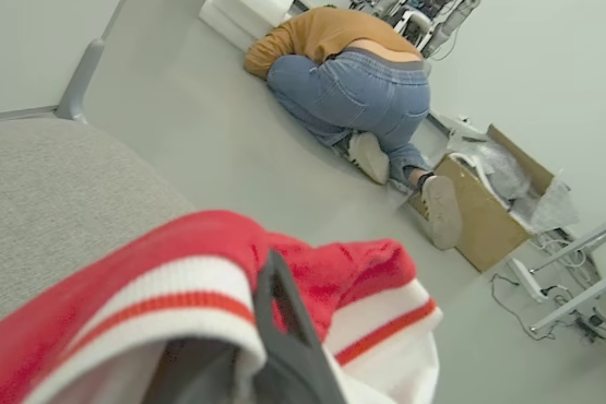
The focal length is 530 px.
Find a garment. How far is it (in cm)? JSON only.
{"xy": [353, 93], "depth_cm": 182.6}
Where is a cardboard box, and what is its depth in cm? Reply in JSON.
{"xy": [494, 235], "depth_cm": 201.4}
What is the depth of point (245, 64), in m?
2.17
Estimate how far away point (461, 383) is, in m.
1.42
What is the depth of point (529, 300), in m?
2.12
